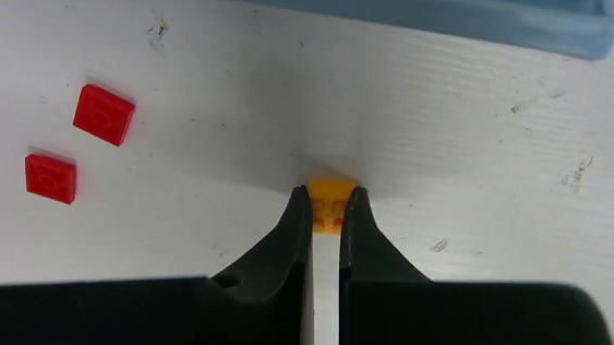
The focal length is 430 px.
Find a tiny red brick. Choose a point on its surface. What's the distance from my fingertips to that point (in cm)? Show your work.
Where the fingertips would meet: pixel (334, 198), depth ≈ 14.9 cm
Tiny red brick: pixel (104, 115), depth ≈ 13.8 cm
Ahead = object depth - fingertip depth = 13.8 - 14.9 = -1.1 cm
Right of the fingertips ≈ -7.4 cm
Down from the fingertips ≈ -2.8 cm
Distance = √(ahead² + right² + down²) = √((-1.1)² + (-7.4)² + (-2.8)²) = 8.0 cm
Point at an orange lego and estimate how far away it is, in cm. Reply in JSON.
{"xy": [329, 194], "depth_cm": 13.8}
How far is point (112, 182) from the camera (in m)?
0.156
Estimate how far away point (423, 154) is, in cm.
14.1
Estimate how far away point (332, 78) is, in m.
0.129
